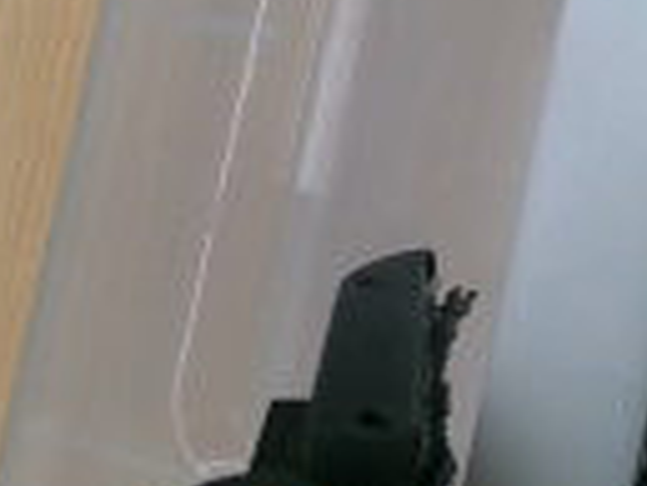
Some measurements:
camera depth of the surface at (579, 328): 8.9 cm
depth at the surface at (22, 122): 43.5 cm
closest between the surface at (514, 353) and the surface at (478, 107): The surface at (514, 353)
